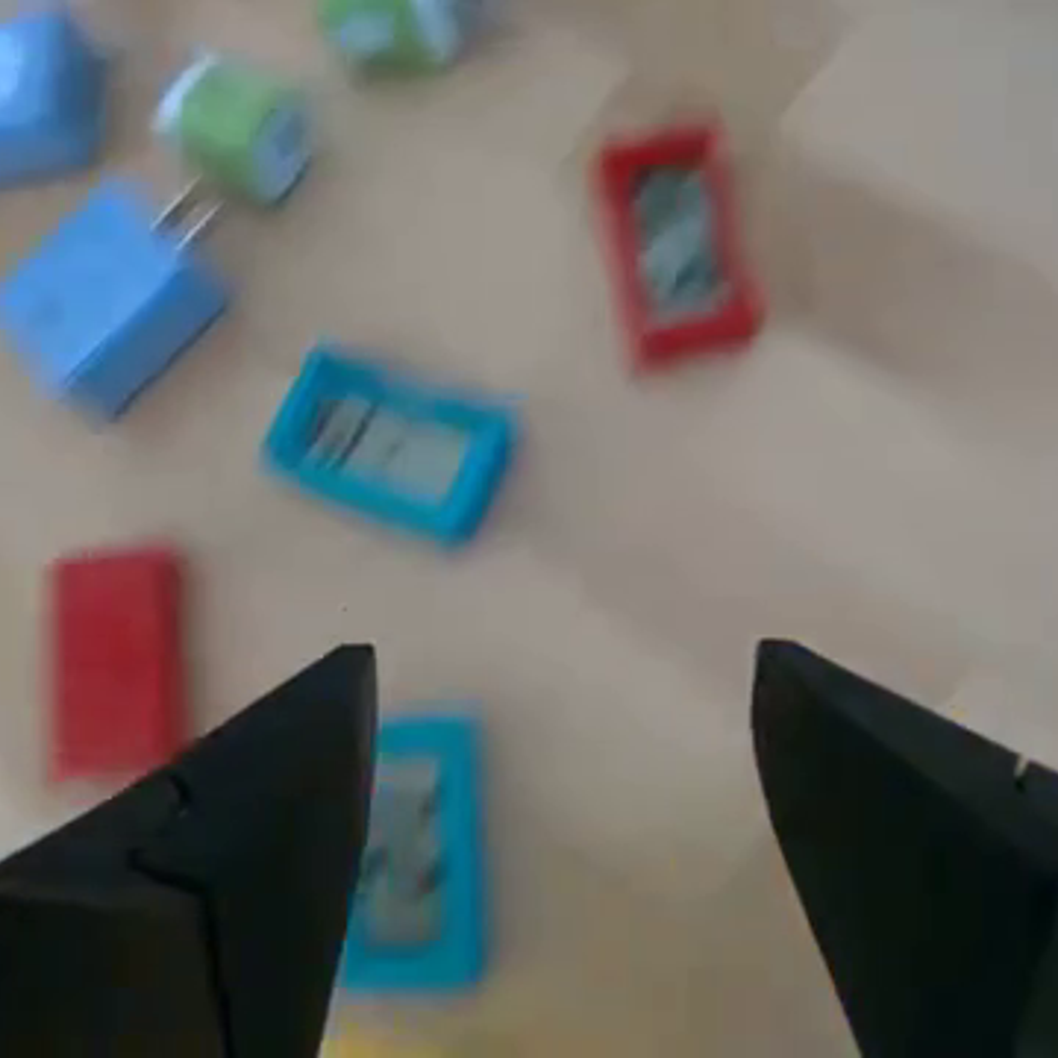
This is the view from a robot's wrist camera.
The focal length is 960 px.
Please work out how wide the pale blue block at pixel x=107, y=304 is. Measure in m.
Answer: approx. 0.057 m
